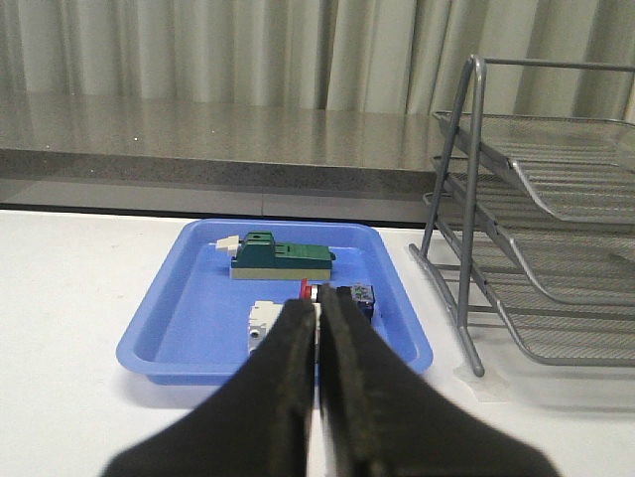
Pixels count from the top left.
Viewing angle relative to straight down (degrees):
67
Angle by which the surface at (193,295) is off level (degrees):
1
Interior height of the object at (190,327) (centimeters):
2.9
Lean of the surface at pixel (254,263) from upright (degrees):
3
